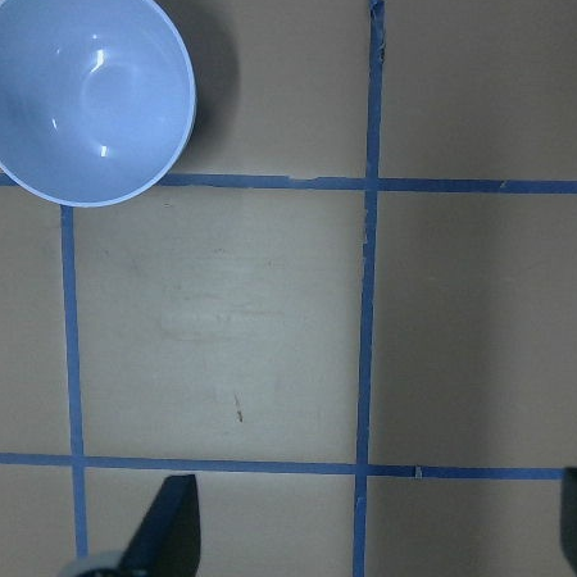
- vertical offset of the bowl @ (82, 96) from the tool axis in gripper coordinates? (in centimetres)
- Move the gripper 15.5 centimetres up.
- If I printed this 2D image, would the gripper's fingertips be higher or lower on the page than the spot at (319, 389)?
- In the 2D image, the gripper's fingertips appear lower than the spot at (319, 389).
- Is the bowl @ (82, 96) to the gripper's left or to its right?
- Hmm, left.
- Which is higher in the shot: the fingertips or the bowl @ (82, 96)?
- The bowl @ (82, 96) is higher in the shot.
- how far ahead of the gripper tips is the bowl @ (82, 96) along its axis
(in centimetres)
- Close to 30.4 centimetres.
